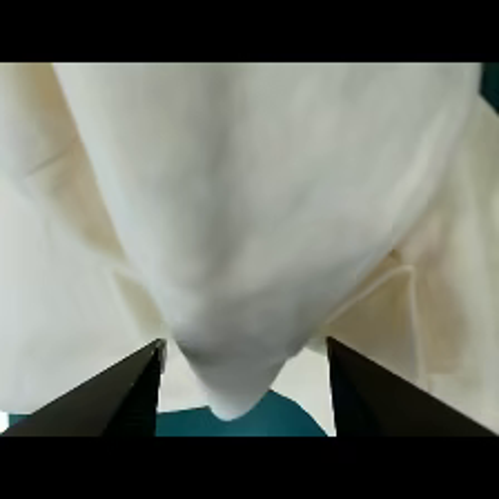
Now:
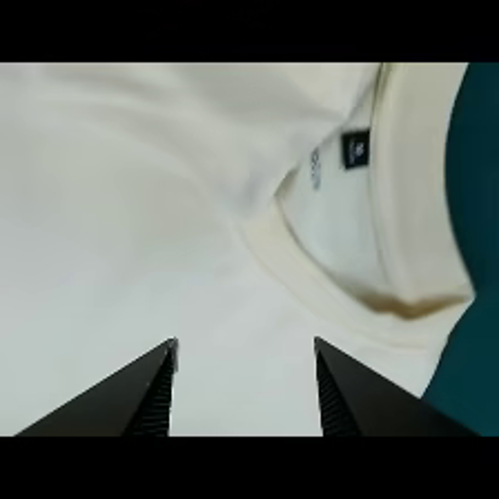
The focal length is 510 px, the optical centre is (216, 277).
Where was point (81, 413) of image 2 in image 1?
on the gripper
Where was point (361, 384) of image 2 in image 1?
on the gripper
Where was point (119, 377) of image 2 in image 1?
on the gripper
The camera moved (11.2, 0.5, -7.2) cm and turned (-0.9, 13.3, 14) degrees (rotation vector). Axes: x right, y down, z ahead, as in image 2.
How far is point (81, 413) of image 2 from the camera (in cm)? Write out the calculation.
Match in image 1: it moves with the camera, so can't triangulate
Depth ≈ 11.4 cm
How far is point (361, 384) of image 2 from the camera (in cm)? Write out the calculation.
Match in image 1: it moves with the camera, so can't triangulate
Depth ≈ 12.7 cm
